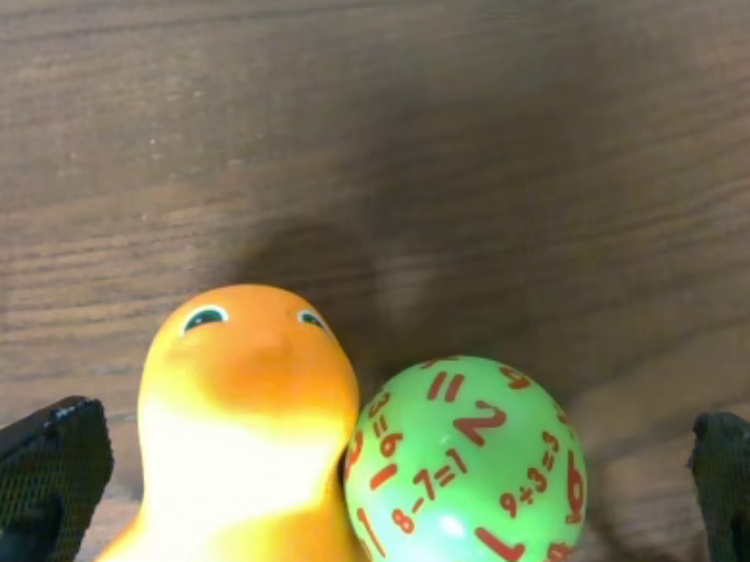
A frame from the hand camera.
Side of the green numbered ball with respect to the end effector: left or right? Right.
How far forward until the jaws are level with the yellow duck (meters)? 0.051 m.
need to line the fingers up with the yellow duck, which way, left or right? Left.
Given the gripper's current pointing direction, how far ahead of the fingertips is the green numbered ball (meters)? 0.034 m.
